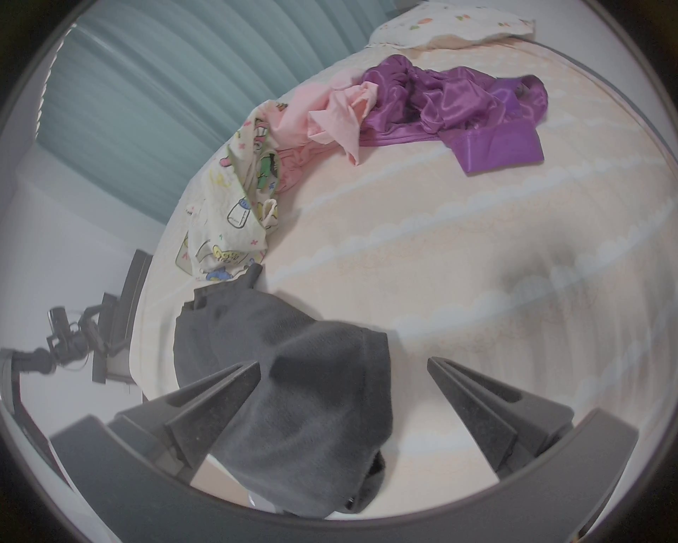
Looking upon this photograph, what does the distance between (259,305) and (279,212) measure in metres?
0.144

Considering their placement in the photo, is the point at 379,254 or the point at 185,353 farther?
the point at 185,353

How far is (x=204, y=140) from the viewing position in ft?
3.681

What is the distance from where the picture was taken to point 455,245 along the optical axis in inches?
4.64

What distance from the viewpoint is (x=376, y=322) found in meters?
0.128

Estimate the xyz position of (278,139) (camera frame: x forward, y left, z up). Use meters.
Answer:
(0.185, 0.072, 0.160)

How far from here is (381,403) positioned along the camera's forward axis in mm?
98

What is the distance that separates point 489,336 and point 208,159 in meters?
2.050

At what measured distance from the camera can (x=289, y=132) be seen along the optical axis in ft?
0.585

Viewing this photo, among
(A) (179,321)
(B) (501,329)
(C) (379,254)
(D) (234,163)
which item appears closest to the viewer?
(B) (501,329)

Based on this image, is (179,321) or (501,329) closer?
(501,329)

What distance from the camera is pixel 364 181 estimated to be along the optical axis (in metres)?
0.184

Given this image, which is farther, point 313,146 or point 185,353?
point 313,146

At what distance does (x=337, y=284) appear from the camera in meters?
0.155

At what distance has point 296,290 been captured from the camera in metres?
0.175

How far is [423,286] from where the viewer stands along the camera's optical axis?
0.121 metres

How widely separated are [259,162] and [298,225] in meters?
0.104

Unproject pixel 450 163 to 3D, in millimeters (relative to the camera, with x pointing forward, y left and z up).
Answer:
(141, -107, 103)

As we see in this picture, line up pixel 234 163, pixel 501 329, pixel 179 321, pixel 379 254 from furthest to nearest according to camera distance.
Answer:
pixel 179 321
pixel 234 163
pixel 379 254
pixel 501 329

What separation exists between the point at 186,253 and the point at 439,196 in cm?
34.8

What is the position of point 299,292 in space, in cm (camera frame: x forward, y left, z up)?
(17.2, 3.7, -2.0)

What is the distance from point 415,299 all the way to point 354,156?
166 mm

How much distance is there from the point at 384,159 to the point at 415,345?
7.41 inches
